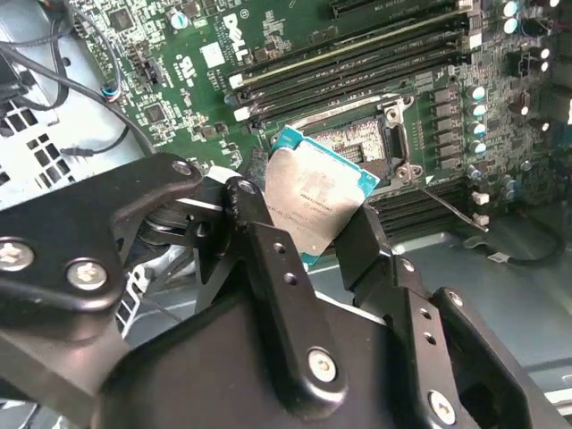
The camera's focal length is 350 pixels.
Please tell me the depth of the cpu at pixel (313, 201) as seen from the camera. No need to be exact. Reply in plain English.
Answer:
From the viewpoint of this photo, the cpu at pixel (313, 201) is 14 centimeters away.
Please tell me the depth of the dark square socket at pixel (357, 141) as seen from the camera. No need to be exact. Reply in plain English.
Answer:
From the viewpoint of this photo, the dark square socket at pixel (357, 141) is 25 centimeters away.
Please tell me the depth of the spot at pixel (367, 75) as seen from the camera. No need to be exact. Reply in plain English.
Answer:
From the viewpoint of this photo, the spot at pixel (367, 75) is 23 centimeters away.
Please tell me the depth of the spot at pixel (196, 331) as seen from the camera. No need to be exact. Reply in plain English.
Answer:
From the viewpoint of this photo, the spot at pixel (196, 331) is 6 centimeters away.
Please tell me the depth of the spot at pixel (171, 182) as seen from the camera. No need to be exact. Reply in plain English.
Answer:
From the viewpoint of this photo, the spot at pixel (171, 182) is 9 centimeters away.
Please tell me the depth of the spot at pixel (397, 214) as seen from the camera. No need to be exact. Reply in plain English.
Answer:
From the viewpoint of this photo, the spot at pixel (397, 214) is 29 centimeters away.
